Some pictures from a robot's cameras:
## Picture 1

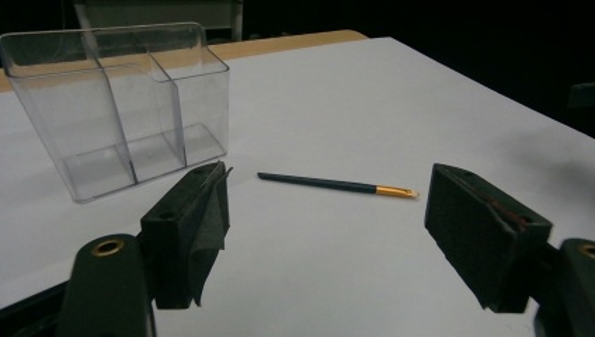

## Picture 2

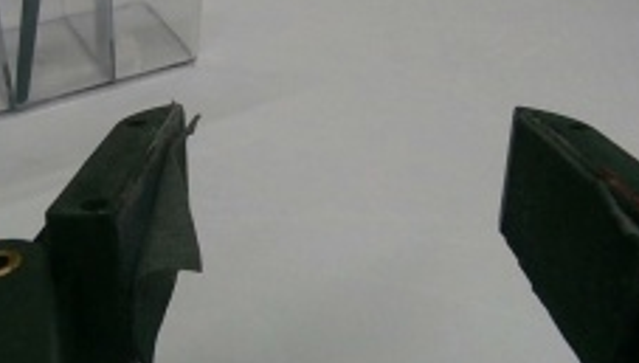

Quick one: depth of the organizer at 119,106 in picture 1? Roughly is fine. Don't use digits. one hundred ninety-seven millimetres
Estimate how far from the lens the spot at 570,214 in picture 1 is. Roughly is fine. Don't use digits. three hundred seven millimetres
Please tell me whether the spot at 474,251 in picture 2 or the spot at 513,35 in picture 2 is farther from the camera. the spot at 513,35 in picture 2
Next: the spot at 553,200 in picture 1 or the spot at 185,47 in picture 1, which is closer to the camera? the spot at 185,47 in picture 1
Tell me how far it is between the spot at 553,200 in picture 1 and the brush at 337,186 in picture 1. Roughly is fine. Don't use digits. two hundred thirty-nine millimetres
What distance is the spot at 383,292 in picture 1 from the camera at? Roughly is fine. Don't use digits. two hundred twelve millimetres
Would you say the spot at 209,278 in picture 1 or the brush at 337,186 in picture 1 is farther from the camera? the brush at 337,186 in picture 1
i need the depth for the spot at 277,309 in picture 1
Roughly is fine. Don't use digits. one hundred ninety-one millimetres
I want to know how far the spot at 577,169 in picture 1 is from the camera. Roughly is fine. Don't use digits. three hundred seventy millimetres
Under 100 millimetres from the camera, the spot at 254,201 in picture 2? no
